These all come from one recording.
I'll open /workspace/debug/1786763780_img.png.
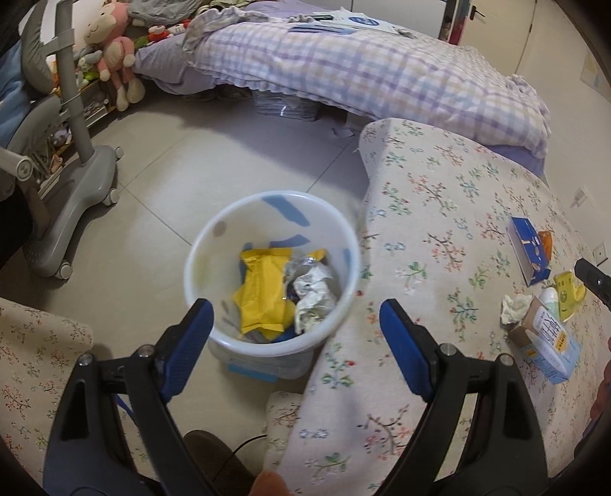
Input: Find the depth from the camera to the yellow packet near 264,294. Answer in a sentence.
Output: The camera sees the yellow packet near 264,294 at a depth of 0.298 meters.
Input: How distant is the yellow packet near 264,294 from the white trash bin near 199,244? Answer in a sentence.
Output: A string stretched from the white trash bin near 199,244 to the yellow packet near 264,294 would measure 0.105 meters.
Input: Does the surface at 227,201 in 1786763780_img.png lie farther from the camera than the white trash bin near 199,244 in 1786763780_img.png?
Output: Yes
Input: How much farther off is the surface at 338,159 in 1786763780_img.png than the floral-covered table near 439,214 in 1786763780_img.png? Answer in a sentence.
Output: The depth offset of the surface at 338,159 in 1786763780_img.png relative to the floral-covered table near 439,214 in 1786763780_img.png is 0.509 meters.
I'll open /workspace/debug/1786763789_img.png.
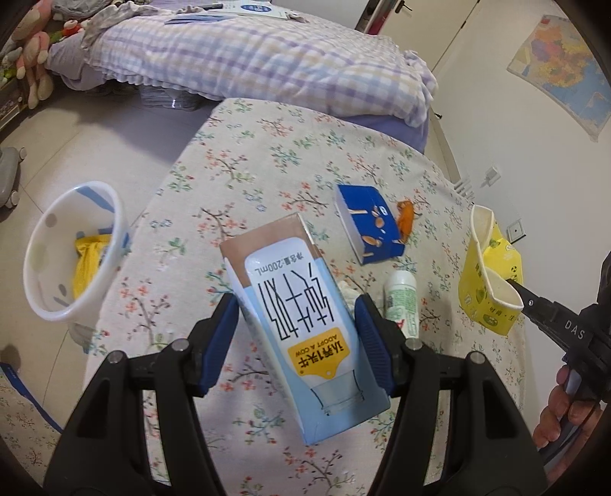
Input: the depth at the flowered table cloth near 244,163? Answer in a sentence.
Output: The flowered table cloth near 244,163 sits 0.286 meters from the camera.
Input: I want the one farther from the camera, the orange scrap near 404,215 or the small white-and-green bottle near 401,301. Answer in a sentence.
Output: Of the two, the orange scrap near 404,215 and the small white-and-green bottle near 401,301, the farther is the orange scrap.
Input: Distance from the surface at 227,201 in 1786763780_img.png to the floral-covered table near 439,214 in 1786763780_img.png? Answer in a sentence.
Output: A string stretched from the floral-covered table near 439,214 in 1786763780_img.png to the surface at 227,201 in 1786763780_img.png would measure 0.558 meters.
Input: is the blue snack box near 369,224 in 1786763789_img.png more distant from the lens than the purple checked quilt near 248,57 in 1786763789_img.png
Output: No
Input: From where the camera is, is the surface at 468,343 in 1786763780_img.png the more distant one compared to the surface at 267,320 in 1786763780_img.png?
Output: No
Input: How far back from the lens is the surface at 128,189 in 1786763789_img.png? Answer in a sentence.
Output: The depth of the surface at 128,189 in 1786763789_img.png is 0.548 meters.
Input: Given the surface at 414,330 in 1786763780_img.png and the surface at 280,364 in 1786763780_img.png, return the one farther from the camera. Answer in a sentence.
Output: Of the surface at 414,330 in 1786763780_img.png and the surface at 280,364 in 1786763780_img.png, the more distant from the viewpoint is the surface at 280,364 in 1786763780_img.png.
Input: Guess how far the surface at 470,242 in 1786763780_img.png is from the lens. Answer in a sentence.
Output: The depth of the surface at 470,242 in 1786763780_img.png is 0.233 meters.
